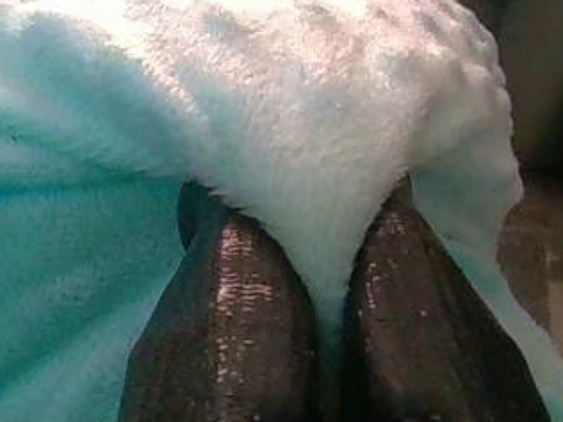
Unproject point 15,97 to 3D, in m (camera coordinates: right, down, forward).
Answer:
(-0.038, -0.016, 0.100)

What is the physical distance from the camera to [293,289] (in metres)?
0.068

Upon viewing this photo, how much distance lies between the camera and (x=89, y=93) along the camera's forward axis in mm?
95

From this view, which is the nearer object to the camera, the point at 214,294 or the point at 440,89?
the point at 214,294

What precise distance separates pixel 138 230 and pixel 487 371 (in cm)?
5.3

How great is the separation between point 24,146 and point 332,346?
54 mm

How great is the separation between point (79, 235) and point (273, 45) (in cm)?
3.8

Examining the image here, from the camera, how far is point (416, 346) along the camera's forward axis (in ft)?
0.213

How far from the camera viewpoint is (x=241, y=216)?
7.4 centimetres

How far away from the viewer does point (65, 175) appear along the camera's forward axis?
10.0 cm

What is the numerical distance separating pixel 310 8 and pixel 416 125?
29 mm

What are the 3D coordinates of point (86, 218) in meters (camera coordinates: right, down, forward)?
(-0.027, 0.001, 0.101)

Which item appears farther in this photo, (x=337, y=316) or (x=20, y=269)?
(x=20, y=269)

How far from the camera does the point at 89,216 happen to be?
0.330 feet

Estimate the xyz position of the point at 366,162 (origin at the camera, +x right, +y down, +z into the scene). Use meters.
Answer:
(0.009, -0.005, 0.075)

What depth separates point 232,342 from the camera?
6.3 centimetres

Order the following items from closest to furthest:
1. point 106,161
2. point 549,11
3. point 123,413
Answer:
point 123,413
point 106,161
point 549,11

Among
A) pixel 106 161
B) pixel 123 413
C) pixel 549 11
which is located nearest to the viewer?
pixel 123 413

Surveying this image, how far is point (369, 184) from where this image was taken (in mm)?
74

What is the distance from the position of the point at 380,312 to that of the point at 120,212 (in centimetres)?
4.6

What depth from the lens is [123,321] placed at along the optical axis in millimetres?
99

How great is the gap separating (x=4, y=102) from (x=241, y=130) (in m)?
0.041

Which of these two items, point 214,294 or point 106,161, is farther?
point 106,161
